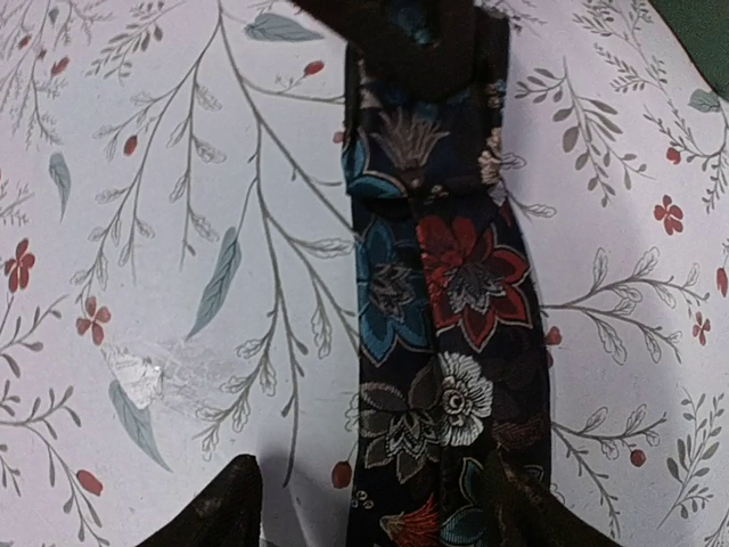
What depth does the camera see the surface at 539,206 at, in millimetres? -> About 116 millimetres from the camera.
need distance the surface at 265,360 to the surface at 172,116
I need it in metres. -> It's about 0.092 metres.
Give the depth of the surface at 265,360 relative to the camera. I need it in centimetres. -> Maybe 10.3 centimetres.
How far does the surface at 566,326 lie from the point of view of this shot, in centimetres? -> 10.8 centimetres, roughly.
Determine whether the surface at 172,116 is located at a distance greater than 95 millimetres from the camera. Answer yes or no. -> Yes.
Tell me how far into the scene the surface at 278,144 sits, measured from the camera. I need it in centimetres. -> It's about 11.8 centimetres away.
